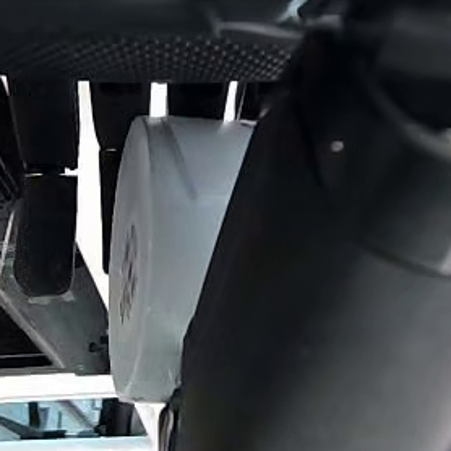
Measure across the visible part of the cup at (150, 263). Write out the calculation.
Physical span: about 6.4 cm
Endpoints: (115, 381), (194, 118)
Span in pixels = sqrt((194 - 115)^2 + (381 - 118)^2) = 275 px
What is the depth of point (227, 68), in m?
0.083
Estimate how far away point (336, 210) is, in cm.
4.7
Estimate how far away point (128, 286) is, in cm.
11.2
